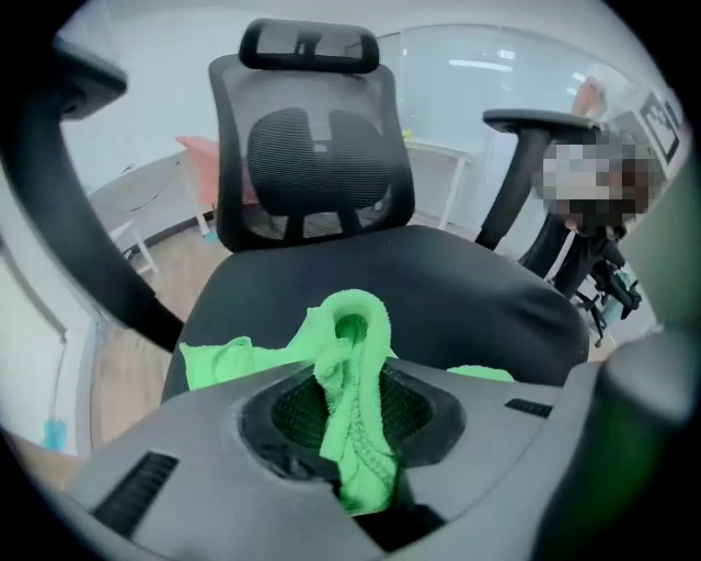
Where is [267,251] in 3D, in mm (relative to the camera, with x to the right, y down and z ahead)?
(-150, -46, 289)

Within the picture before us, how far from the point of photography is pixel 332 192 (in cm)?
36.1

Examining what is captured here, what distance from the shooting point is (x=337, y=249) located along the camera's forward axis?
0.985 feet

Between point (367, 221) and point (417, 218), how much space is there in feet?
5.031

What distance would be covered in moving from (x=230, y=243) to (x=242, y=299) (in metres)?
0.208

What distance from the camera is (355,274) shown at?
0.237 meters

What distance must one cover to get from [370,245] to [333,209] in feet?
0.519

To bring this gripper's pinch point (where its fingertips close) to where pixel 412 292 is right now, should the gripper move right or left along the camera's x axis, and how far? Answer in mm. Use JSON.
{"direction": "right", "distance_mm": 77}

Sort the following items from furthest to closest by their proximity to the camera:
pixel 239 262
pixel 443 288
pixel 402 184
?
pixel 402 184 > pixel 239 262 > pixel 443 288

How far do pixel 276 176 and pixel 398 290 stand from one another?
1.047ft

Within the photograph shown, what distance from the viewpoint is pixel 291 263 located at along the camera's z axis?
254 mm

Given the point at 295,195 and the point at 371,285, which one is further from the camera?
the point at 295,195

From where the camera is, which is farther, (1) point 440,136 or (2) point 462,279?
(1) point 440,136

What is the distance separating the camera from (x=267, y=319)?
0.155 metres

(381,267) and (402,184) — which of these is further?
(402,184)

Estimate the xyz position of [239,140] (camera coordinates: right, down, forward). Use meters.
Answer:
(-0.220, -0.275, 0.240)

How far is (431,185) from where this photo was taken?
1.612m

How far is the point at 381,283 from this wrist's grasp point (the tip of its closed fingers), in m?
0.127

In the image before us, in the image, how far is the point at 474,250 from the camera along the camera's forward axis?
0.885 ft

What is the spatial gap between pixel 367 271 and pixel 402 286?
0.057m

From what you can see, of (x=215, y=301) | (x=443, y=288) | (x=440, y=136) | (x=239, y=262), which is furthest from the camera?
(x=440, y=136)

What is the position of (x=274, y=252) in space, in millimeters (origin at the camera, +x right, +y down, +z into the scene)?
(-135, -43, 286)

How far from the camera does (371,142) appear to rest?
337 mm

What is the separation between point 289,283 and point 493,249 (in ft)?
1.314

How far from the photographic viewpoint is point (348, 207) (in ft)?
1.325

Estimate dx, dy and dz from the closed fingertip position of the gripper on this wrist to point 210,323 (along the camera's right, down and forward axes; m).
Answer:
(-0.147, -0.005, 0.026)
